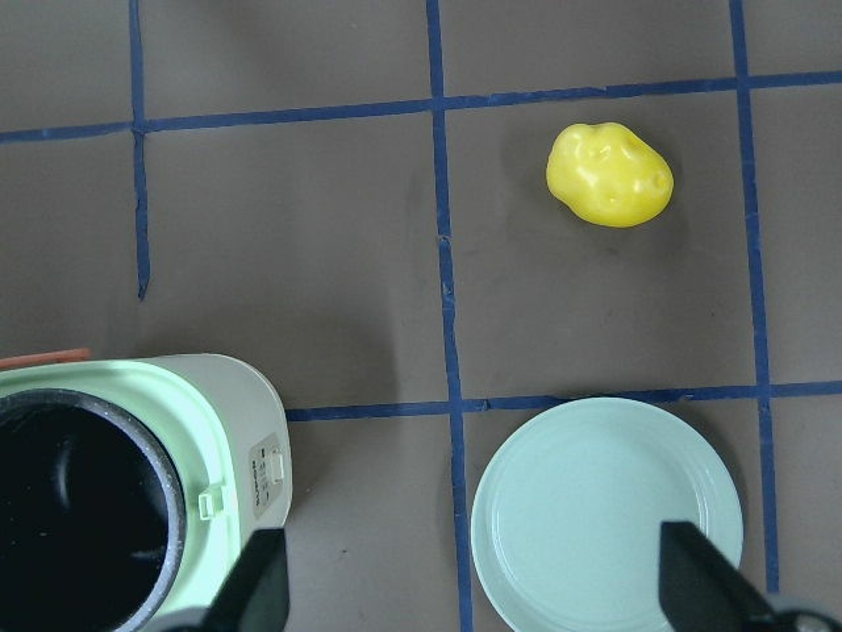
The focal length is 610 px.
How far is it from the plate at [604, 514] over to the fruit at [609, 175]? 25.4 centimetres
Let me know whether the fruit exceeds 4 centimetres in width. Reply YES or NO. YES
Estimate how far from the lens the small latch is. 30.8 centimetres
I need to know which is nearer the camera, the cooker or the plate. The cooker
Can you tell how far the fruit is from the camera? 42.8 centimetres
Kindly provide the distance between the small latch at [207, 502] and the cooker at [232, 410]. 6.0 centimetres
